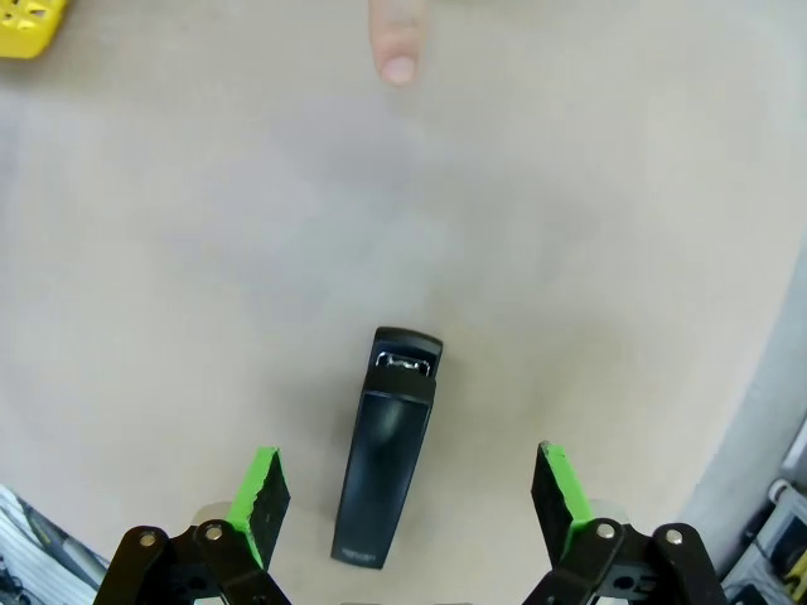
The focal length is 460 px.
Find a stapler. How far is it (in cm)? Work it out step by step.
Pixel: (388, 449)
Endpoints: (352, 440), (417, 456)
Size in the image = √((417 - 352)² + (456 - 440)²) = 67 px
Real size ≈ 2.6 cm
Distance from the camera = focal length × real size / size in the image = 460 × 2.6 / 67 = 17.9 cm
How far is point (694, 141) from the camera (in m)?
0.191
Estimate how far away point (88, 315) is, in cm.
22.9
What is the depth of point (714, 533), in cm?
125.4
